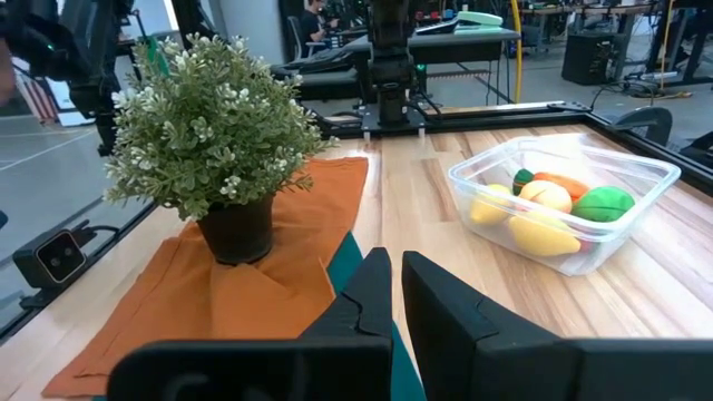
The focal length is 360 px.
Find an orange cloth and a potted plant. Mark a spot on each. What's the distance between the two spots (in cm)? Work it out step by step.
Orange cloth: pixel (194, 299), depth ~ 33.2 cm
Potted plant: pixel (218, 138), depth ~ 27.0 cm
Gap in the image plane ~ 14.4 cm
Depth gap = 33.2 - 27.0 = 6.2 cm
Total distance = sqrt(gap in the image plane**2 + depth gap**2) = sqrt(14.4**2 + 6.2**2) = 15.7 cm
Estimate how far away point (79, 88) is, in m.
0.662
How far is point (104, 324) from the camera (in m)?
0.327
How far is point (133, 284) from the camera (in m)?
0.358
